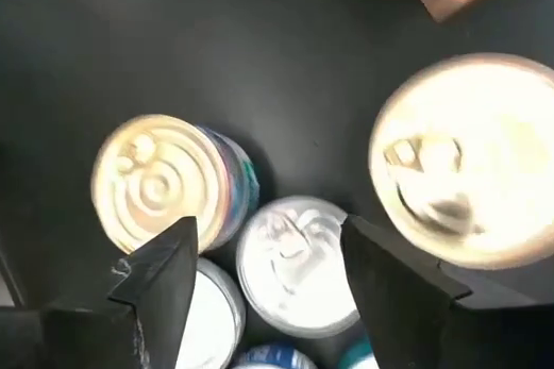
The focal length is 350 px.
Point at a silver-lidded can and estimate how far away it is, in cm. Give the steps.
Location: (294, 264)
Endpoints: (286, 196), (303, 337)
Apparent size = √((303 - 286)² + (337 - 196)²) = 142 px
Physical size ≈ 8.9 cm
Depth = focal length · physical size / apparent size = 350 · 8.9 / 142 = 21.9 cm
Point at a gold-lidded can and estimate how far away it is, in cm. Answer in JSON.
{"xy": [161, 188], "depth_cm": 20.0}
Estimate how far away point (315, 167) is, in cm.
24.3
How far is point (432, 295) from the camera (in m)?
0.062
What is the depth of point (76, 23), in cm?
30.5
